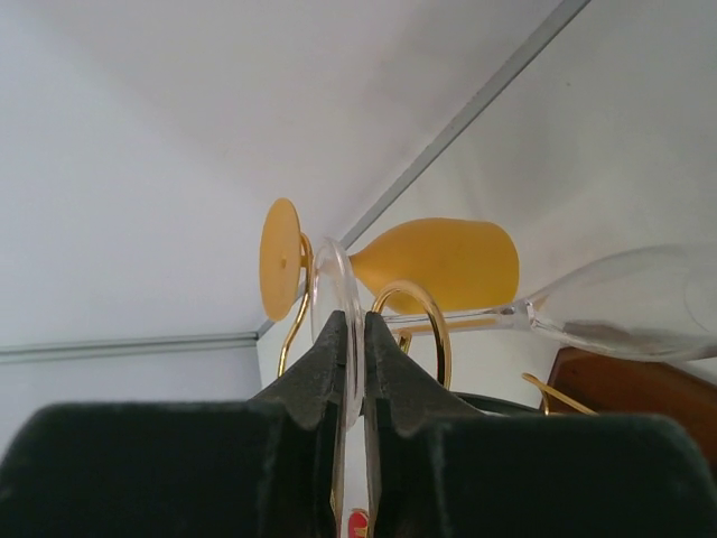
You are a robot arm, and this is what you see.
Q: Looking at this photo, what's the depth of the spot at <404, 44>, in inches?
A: 16.4 inches.
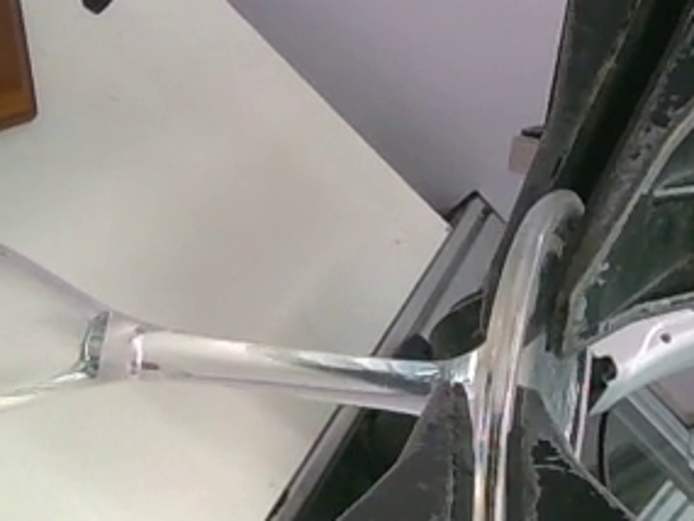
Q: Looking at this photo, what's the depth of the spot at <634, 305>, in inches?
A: 7.0 inches.
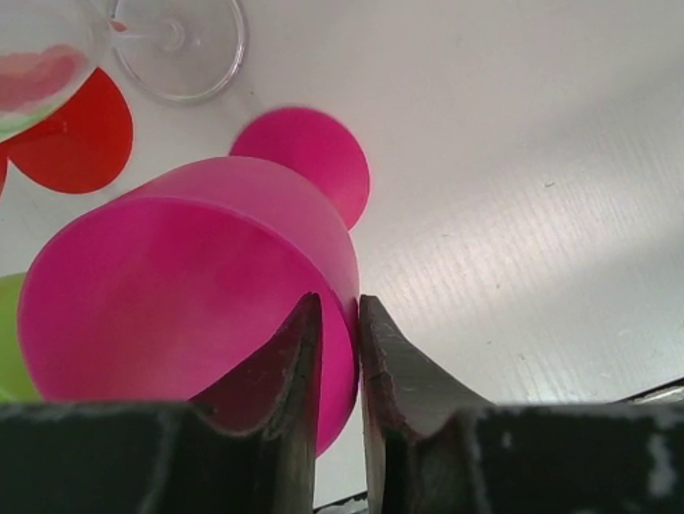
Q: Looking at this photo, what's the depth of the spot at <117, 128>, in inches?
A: 11.0 inches.
